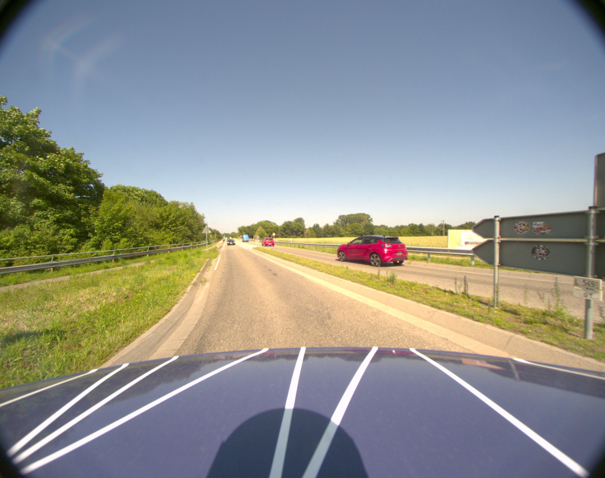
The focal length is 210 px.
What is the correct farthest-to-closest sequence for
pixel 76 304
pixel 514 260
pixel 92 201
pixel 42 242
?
pixel 92 201
pixel 42 242
pixel 76 304
pixel 514 260

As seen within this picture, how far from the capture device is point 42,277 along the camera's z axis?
11.0m

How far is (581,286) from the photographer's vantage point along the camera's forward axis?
260cm

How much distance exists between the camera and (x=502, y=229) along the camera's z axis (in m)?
3.47

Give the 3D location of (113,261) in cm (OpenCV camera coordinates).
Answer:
(-1412, 149, 1576)

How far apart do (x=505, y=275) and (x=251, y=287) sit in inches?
253

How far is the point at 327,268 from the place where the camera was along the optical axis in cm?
963

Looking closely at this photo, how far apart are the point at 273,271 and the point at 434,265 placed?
7887 mm

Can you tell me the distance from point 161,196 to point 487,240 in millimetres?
53302

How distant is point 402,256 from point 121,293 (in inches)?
388

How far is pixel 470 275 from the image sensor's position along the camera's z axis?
8.56 metres

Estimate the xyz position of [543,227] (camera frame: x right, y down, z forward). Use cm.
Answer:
(333, -19, 295)

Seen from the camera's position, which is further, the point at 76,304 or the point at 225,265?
the point at 225,265

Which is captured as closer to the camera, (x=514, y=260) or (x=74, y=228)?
(x=514, y=260)

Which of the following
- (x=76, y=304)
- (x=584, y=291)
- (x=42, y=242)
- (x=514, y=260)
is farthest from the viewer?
(x=42, y=242)

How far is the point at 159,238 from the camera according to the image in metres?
25.4

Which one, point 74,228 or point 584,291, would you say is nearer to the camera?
point 584,291

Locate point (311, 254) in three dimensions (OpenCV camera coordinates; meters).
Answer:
(0.70, 1.21, 20.01)

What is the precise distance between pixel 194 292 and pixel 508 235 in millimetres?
7632

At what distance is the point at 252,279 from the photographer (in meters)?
8.62

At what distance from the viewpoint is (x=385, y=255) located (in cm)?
969

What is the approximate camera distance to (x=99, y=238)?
55.3 ft

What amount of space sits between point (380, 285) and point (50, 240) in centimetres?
1905
